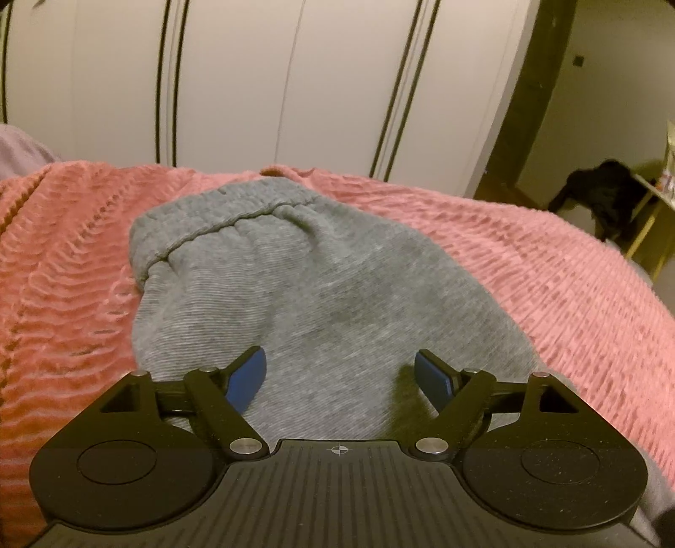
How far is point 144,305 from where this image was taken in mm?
129

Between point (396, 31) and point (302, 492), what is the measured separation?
4.143ft

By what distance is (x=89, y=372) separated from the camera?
0.123 m

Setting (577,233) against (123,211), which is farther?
(577,233)

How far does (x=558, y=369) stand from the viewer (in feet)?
0.706

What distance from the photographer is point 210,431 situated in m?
0.065

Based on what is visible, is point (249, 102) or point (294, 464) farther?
point (249, 102)

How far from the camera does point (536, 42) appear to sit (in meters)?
1.806

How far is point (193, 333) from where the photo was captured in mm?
123

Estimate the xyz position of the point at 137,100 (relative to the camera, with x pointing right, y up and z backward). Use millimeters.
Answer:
(-716, 625, -811)

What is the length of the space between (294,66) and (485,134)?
0.885m

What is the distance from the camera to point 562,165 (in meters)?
1.938

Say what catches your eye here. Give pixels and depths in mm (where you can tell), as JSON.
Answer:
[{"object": "pink ribbed blanket", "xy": [527, 261], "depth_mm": 338}, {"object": "dark garment", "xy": [608, 190]}]

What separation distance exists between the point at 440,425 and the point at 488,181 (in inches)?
107.88

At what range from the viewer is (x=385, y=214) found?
13.79 inches

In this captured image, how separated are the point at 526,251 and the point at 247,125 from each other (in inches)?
40.02

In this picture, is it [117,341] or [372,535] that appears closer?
[372,535]

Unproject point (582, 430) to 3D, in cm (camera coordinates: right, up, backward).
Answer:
(5.9, -3.7, -5.3)
